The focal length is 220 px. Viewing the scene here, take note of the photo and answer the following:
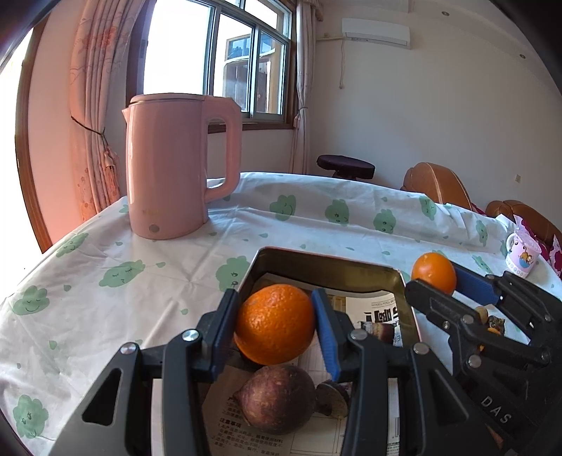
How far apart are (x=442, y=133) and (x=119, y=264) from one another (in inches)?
109.03

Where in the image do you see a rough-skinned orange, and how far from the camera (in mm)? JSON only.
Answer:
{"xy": [275, 323], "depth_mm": 92}

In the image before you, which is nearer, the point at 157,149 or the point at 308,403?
the point at 308,403

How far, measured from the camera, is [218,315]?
0.09m

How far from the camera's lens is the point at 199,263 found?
25.5 cm

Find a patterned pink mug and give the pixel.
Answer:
[523,254]

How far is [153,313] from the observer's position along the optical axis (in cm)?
18.0

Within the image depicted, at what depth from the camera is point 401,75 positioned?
1.52 meters

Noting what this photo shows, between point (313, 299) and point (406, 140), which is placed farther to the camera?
point (406, 140)

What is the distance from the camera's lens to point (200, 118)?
0.826ft

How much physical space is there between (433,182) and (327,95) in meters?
1.64

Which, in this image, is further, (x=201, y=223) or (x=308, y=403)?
(x=201, y=223)

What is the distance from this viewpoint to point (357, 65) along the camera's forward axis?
168.6cm

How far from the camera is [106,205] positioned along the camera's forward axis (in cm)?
65.2

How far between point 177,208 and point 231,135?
134 millimetres

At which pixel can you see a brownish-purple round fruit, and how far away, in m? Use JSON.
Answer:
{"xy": [278, 396], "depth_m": 0.093}

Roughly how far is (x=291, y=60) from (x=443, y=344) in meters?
2.52

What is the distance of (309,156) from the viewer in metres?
2.25

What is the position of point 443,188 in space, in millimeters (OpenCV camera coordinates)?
(1059, -321, 1012)

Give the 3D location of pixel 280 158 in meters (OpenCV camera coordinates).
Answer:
(0.052, -0.821, 2.059)

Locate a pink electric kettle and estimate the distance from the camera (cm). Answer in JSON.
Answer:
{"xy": [176, 168], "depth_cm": 26.6}

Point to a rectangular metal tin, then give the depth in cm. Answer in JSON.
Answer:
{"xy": [327, 268], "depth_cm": 21.4}
